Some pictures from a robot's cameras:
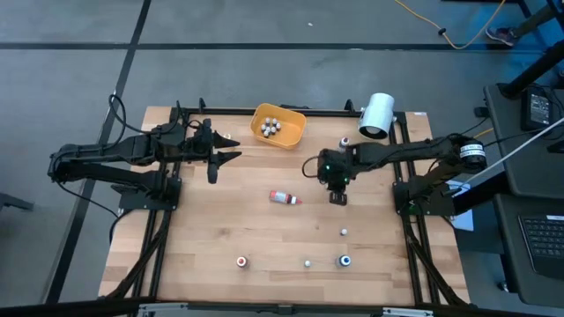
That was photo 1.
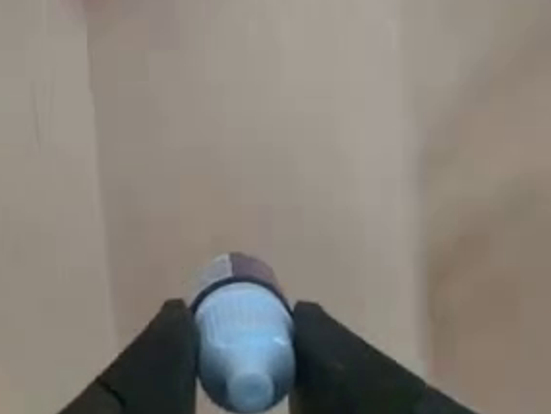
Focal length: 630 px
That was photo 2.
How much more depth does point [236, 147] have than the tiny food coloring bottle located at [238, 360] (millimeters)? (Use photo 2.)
97 mm, approximately.
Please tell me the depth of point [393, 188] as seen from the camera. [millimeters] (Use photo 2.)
I'd say 191 mm.
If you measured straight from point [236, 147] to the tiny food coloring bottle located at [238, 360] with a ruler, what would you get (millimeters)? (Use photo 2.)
Best guess: 105 mm.
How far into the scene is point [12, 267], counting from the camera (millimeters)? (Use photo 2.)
185 mm from the camera.
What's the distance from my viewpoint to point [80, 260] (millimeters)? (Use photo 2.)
Somewhere near 186 mm.
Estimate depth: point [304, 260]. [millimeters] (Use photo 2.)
Estimated at 189 mm.
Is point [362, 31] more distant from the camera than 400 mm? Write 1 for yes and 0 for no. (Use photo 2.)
0
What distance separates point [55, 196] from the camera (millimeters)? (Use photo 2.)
Estimated at 185 mm.
